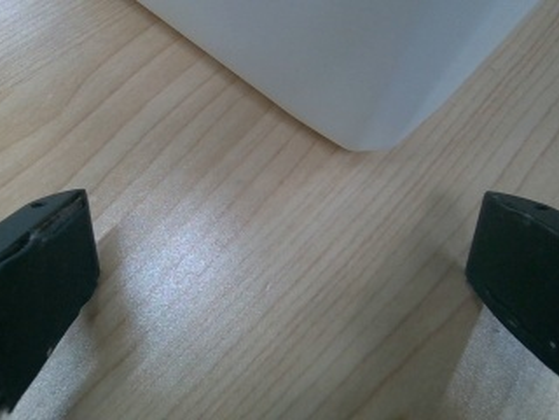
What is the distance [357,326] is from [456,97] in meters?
0.081

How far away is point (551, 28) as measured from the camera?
139mm

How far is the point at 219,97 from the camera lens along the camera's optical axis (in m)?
0.118

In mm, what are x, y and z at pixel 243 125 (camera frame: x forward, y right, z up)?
(114, -11, 26)

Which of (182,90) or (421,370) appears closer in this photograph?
(421,370)

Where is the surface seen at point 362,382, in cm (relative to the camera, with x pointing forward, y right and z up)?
(9.0, 1.9, -4.0)

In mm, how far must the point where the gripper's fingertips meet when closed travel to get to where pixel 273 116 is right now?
32

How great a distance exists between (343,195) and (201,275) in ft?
0.147

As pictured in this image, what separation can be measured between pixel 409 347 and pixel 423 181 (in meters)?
0.046

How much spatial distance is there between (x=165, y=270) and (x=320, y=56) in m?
0.063

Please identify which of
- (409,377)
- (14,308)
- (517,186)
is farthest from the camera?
(517,186)

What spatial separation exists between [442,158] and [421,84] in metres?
0.041

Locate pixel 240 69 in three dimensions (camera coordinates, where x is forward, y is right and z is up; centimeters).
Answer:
(11.2, -1.2, 4.2)

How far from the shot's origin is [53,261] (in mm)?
67

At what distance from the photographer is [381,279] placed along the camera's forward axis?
0.099 m

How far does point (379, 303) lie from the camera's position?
3.82 inches

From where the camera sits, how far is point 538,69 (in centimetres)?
13.1

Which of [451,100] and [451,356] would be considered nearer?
[451,356]

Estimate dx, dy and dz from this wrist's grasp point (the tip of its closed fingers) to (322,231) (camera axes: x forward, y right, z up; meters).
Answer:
(-0.009, 0.008, -0.004)

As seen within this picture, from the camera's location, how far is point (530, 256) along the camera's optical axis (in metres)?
0.073

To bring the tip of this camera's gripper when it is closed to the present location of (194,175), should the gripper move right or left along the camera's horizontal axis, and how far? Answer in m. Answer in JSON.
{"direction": "left", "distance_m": 0.028}

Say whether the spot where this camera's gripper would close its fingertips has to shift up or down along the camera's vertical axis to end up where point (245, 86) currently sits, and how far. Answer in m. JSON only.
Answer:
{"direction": "up", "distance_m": 0.041}

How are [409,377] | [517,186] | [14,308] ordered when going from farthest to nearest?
[517,186]
[409,377]
[14,308]

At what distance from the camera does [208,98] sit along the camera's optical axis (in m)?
0.117

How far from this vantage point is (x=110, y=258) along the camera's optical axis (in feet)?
0.315

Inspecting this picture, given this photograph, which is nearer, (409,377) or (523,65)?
(409,377)

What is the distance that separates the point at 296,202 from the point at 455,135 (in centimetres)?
5.5
